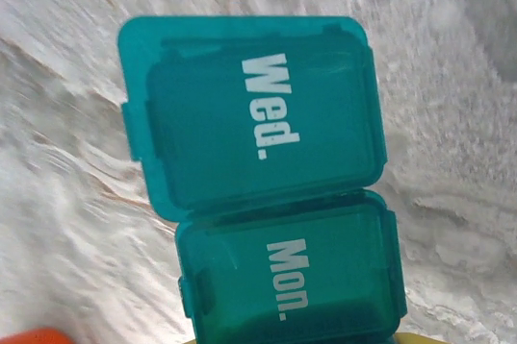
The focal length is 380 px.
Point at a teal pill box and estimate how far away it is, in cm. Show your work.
Pixel: (253, 112)
Opposite edges: (125, 123), (376, 91)
Size in pixels = √((376 − 125)² + (123 − 91)²) = 253 px
Physical size ≈ 4.3 cm
Depth = focal length × physical size / size in pixels = 380 × 4.3 / 253 = 6.5 cm
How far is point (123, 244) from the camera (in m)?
0.191
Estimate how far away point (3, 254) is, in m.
0.215
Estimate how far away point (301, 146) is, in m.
0.064
